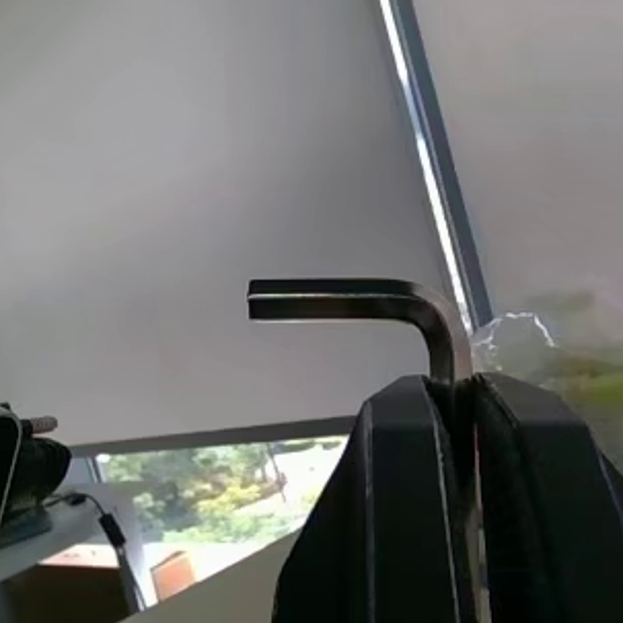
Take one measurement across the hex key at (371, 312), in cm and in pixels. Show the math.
True size ~ 3.0 cm
Edge pixels: (268, 279), (469, 345)
Size in pixels = sqrt((469 - 268)**2 + (345 - 279)**2) = 212 px
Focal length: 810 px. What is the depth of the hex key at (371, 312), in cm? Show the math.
Depth = focal length * true size / size in pixels = 810 * 3.0 / 212 = 11.5 cm
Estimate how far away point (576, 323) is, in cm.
60.1
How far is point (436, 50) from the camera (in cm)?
83.6
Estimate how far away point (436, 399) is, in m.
0.098
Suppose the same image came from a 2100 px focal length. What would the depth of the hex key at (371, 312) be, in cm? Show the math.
Depth = focal length * true size / size in pixels = 2100 * 3.0 / 212 = 29.7 cm
